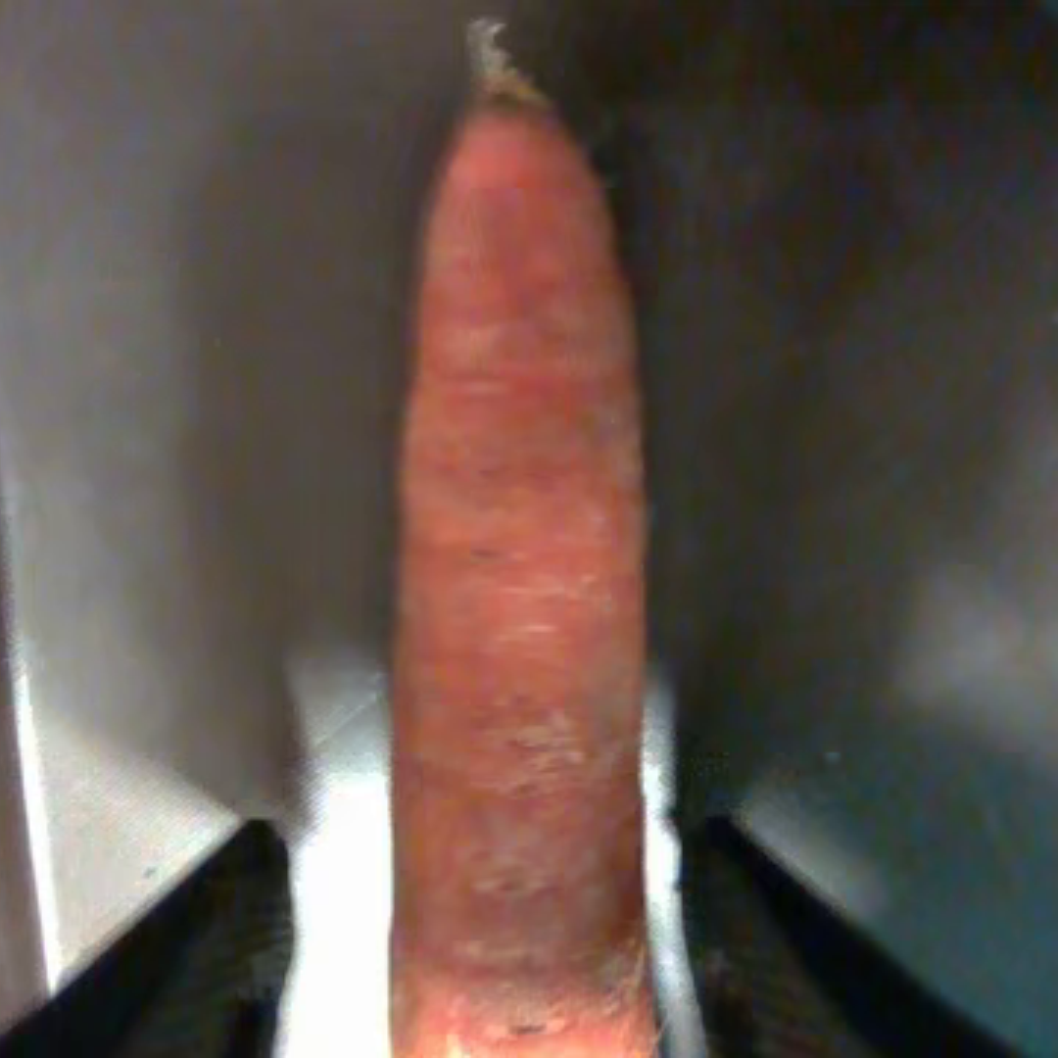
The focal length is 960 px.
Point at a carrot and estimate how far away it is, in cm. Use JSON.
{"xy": [518, 665], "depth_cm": 7.3}
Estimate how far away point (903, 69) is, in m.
0.077
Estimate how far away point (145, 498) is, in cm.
9.0
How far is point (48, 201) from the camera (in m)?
0.082
